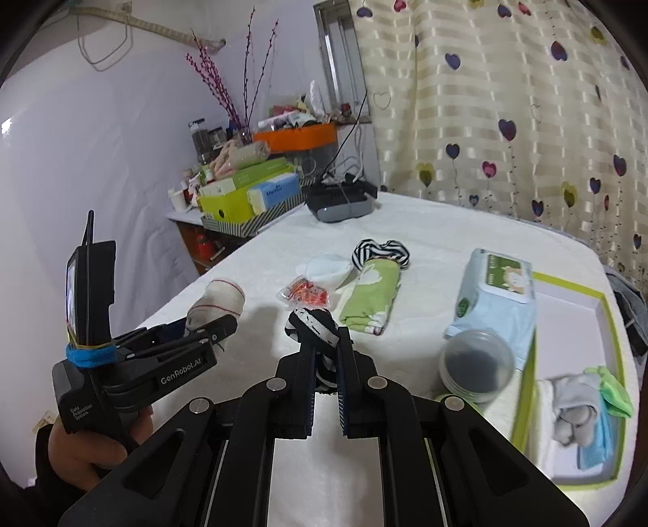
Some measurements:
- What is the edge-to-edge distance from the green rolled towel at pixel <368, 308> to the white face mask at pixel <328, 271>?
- 1.5 cm.
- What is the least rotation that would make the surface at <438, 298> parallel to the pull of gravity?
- 90 degrees.
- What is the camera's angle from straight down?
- 56 degrees.
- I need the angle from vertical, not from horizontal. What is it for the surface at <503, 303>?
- 60 degrees.
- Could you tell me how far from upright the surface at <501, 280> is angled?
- 84 degrees.
